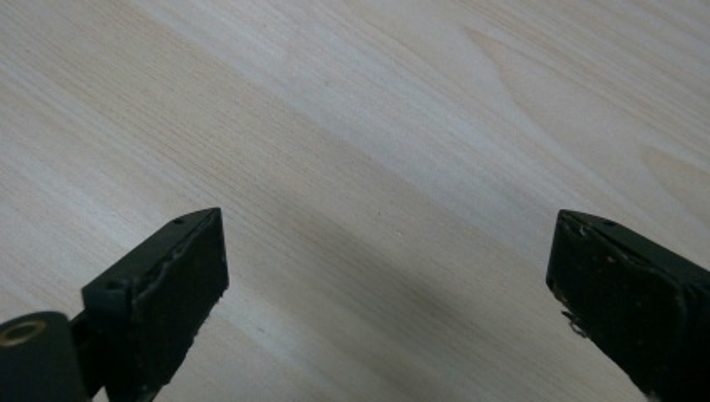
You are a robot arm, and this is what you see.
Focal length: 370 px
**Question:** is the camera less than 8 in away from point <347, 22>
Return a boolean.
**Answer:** true

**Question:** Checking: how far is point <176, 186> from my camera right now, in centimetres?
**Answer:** Roughly 14.1 cm from the viewpoint.

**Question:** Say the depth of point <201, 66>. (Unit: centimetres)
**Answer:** Around 14.9 cm.

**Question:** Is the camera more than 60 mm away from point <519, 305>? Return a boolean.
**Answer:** true

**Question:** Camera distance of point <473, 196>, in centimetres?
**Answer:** It's roughly 14.3 cm from the lens.

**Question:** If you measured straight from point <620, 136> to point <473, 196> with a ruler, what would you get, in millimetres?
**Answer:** About 68 mm apart.

